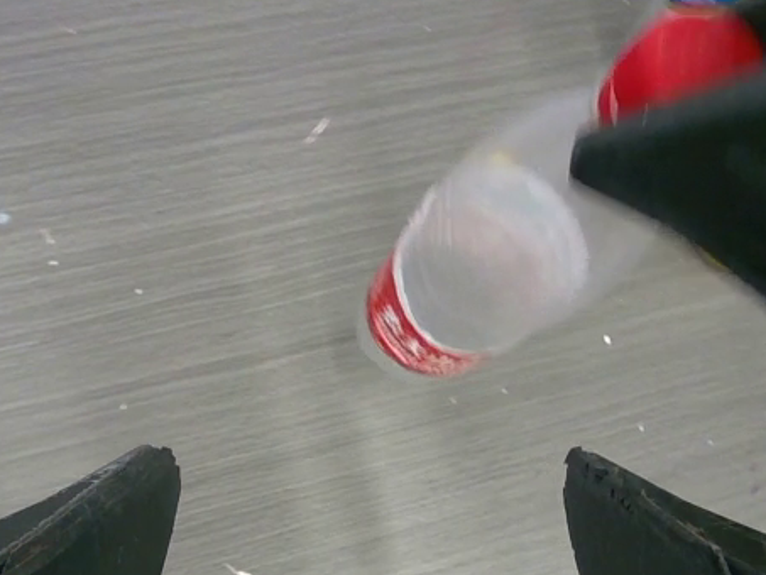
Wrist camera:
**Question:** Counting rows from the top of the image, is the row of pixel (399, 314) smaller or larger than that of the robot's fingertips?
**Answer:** Smaller

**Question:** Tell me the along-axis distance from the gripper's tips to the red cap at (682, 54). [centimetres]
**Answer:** 5.5 centimeters

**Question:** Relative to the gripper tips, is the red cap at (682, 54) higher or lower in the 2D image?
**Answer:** Higher

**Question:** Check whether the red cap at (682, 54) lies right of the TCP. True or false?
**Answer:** True

